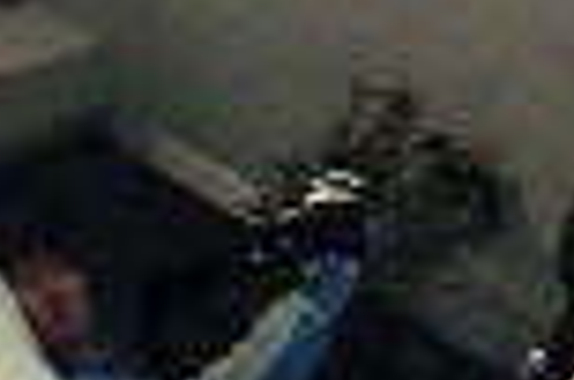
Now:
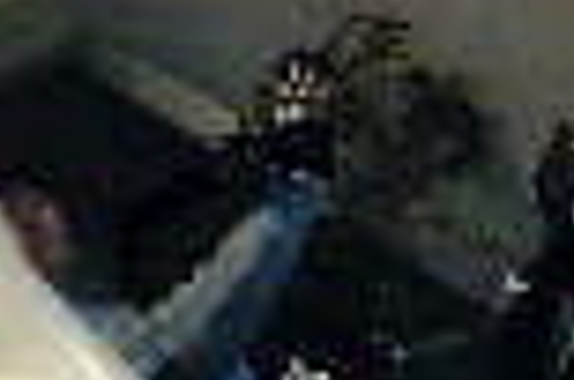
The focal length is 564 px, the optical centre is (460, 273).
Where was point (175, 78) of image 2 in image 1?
[196, 148]
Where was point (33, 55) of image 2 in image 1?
[57, 123]
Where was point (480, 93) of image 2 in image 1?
[498, 160]
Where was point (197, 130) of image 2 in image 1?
[219, 199]
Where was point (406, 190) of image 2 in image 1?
[429, 257]
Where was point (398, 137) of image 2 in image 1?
[418, 205]
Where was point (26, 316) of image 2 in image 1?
out of view
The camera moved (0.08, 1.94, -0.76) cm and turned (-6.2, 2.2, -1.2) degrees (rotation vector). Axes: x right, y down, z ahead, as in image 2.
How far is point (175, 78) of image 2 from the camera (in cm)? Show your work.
In image 1: (196, 148)
Lens distortion: too large to triangulate
Depth ≈ 263.3 cm
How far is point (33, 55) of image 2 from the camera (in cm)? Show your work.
In image 1: (57, 123)
Lens distortion: too large to triangulate
Depth ≈ 256.1 cm
